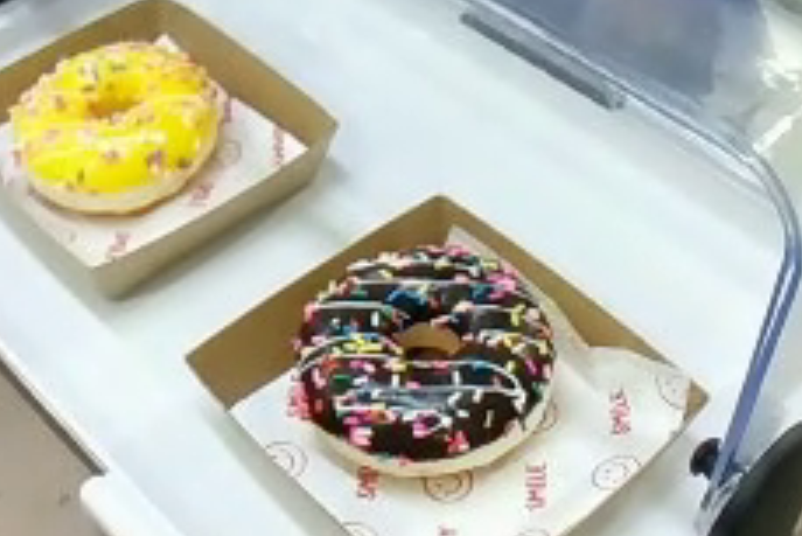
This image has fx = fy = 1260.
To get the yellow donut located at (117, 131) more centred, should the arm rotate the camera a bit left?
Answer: yes
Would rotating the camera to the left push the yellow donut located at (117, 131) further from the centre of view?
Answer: no
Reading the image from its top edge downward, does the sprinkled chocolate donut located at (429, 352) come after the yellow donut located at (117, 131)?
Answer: yes
